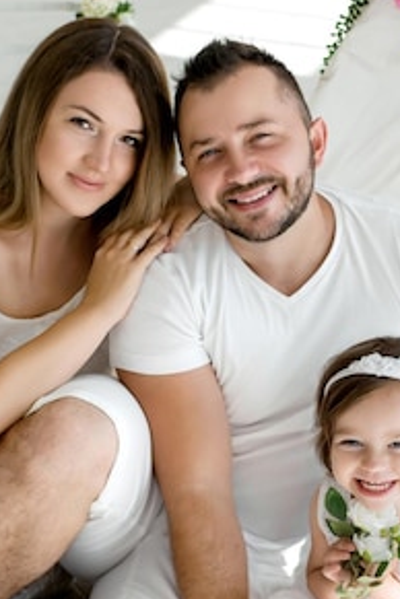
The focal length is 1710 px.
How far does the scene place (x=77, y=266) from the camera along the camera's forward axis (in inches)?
104

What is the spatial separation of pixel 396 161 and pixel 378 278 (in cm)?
64

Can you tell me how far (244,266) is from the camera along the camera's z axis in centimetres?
249

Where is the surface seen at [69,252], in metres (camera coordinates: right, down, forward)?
(-0.20, -0.07, 2.62)

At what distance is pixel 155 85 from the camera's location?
2.50 m

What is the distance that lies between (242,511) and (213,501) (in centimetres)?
15

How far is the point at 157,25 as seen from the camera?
5.57 meters

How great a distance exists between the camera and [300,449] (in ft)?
8.32

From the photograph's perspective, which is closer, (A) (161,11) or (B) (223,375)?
(B) (223,375)

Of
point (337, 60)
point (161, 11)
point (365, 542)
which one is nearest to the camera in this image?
point (365, 542)

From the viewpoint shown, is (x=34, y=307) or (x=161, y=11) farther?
(x=161, y=11)

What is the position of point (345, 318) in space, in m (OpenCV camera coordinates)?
(0.21, 0.03, 2.50)

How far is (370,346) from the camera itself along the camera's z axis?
2.35 meters

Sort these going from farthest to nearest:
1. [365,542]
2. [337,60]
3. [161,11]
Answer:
[161,11]
[337,60]
[365,542]

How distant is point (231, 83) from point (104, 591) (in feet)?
2.47

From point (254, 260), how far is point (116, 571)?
1.64 ft

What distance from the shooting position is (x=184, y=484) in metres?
2.44

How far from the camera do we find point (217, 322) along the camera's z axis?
2463 millimetres

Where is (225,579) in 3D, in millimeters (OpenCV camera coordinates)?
(36, 397, 2410)

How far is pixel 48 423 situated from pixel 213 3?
3689 mm

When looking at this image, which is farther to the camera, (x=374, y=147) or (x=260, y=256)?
(x=374, y=147)

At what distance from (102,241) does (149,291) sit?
6.6 inches

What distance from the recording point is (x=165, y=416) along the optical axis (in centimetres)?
246
